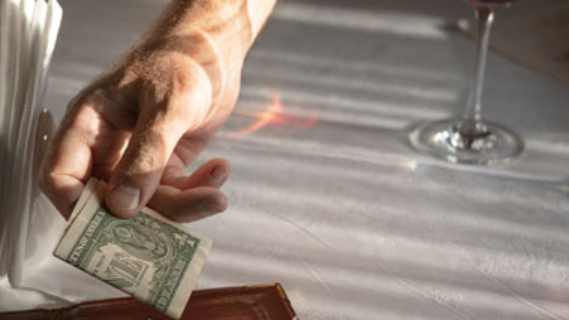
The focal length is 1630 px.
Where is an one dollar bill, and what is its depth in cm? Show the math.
Pixel: (134, 251)
Endpoints: (69, 220), (195, 281)
Size in the image = sqrt((195 - 69)^2 + (281 - 220)^2) = 140 px
Real size ≈ 6.8 cm
Distance from the camera = focal length * real size / size in the image = 1630 * 6.8 / 140 = 79.2 cm
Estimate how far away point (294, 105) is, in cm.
103.0
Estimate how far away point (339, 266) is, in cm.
86.9
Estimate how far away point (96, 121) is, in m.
0.850
